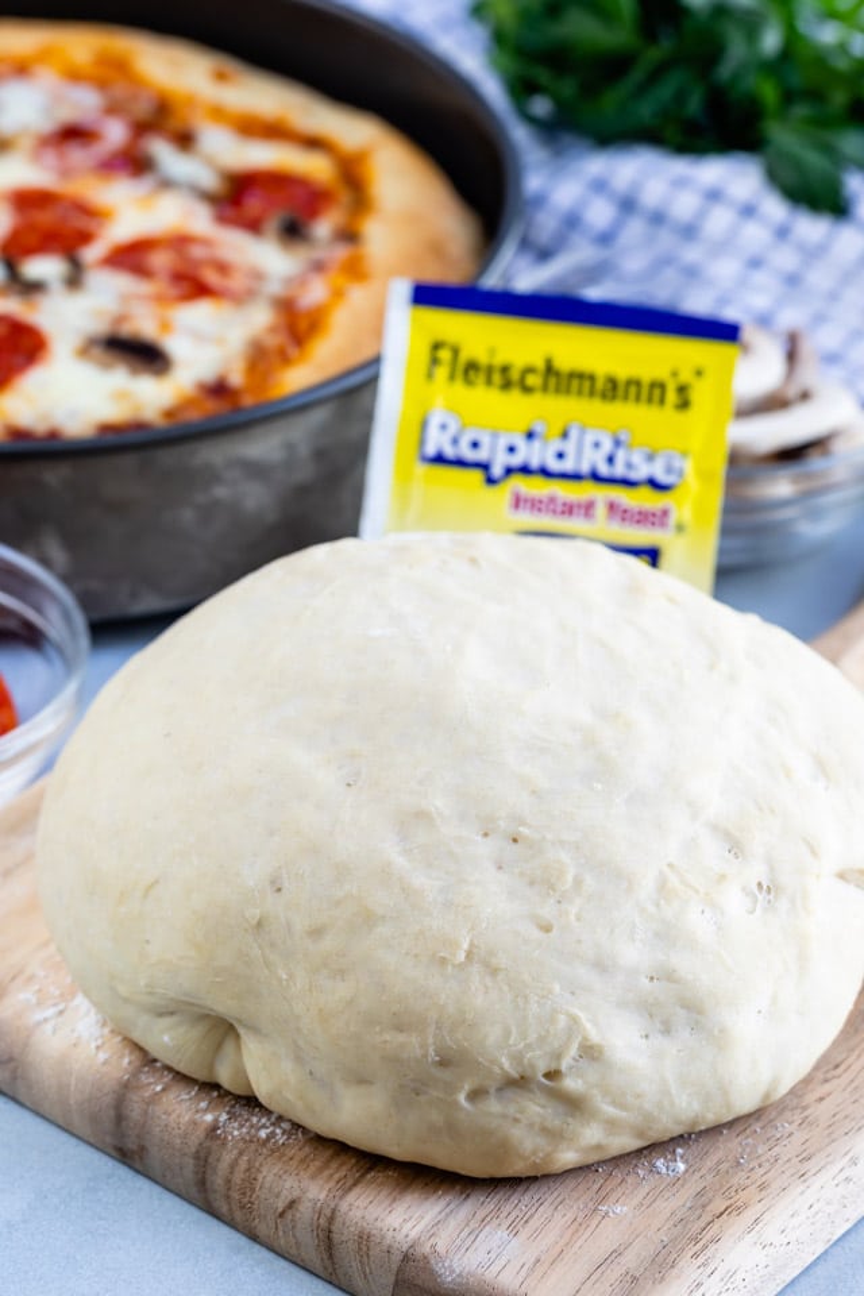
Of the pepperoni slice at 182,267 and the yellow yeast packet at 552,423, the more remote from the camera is the pepperoni slice.
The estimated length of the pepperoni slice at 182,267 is 39mm.
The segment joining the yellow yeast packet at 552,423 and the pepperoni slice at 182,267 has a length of 147mm.
